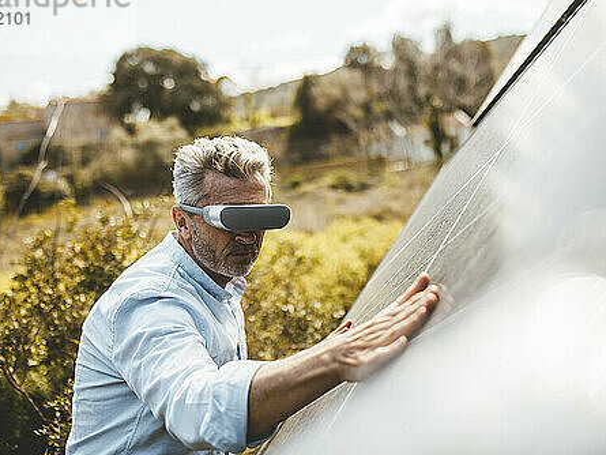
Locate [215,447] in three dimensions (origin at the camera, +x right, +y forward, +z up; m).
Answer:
(-0.15, 1.32, -0.38)

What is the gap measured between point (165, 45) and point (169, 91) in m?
1.15

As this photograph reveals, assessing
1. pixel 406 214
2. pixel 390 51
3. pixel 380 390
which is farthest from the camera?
pixel 390 51

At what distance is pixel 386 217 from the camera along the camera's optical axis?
12.2 meters

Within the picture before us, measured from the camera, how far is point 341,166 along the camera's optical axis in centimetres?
1762

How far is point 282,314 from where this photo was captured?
5.13 m

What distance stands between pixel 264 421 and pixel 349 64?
19.8 metres

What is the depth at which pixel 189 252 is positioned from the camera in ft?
6.68

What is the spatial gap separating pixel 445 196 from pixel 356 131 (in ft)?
57.0

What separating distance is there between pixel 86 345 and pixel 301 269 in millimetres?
4353

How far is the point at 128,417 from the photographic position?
187cm

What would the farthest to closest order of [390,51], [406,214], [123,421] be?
[390,51]
[406,214]
[123,421]

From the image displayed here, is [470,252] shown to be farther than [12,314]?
No

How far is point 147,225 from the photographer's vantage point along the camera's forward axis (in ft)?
17.6

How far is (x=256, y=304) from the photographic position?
515 cm

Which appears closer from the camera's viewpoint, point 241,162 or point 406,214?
point 241,162

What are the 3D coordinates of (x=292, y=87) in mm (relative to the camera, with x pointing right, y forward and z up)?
(-296, 20721, 3853)

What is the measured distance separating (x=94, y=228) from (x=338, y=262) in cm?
318

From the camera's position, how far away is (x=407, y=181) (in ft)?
48.0

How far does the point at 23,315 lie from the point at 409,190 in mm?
10320

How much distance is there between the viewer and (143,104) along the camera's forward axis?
17782mm

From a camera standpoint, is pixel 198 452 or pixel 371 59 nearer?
pixel 198 452

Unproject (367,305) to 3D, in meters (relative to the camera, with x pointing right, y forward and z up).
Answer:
(0.19, 2.18, -0.23)
